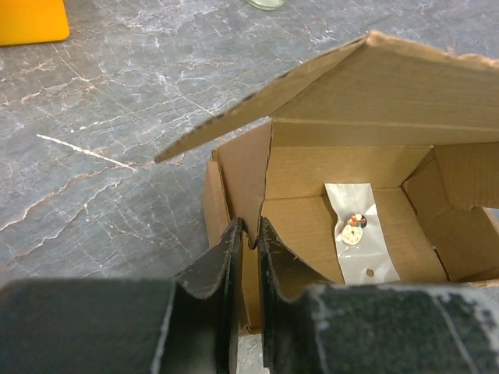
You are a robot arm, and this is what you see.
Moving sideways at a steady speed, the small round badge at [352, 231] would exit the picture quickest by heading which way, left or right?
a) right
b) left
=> a) right
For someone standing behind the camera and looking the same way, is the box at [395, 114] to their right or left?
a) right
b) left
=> a) right
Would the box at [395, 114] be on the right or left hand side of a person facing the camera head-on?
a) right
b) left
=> b) left
